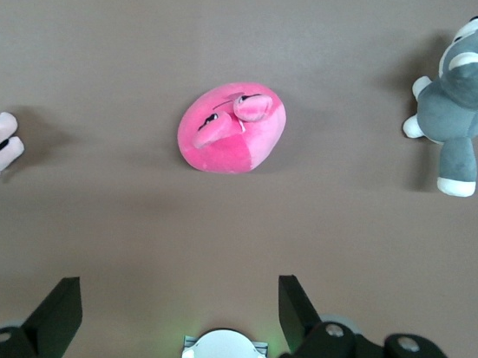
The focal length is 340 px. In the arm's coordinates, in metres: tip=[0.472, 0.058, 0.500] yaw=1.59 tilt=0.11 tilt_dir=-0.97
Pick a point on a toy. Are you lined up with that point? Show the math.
Toy: pixel (230, 129)
Going straight down, the gripper lands at: (214, 155)
Offset right in the image ≈ 0.025 m
Offset up in the image ≈ 0.044 m
Image right, in the arm's axes = (cos(yaw), sin(yaw)) = (cos(1.59), sin(1.59)) = (-0.019, 1.000)
Image up, in the arm's axes = (-sin(yaw), cos(yaw)) = (-1.000, -0.019)
Move = offset right · image right + offset up · image up = 0.025 · (-0.019, 1.000) + 0.044 · (-1.000, -0.019) = (-0.044, 0.024) m
Goal = tip + move = (0.472, 0.058) + (-0.044, 0.024) = (0.428, 0.082) m
Distance to move = √((-0.044)² + 0.024²) = 0.050 m
Lined up (within 0.02 m)? 0.050 ≥ 0.02, so no
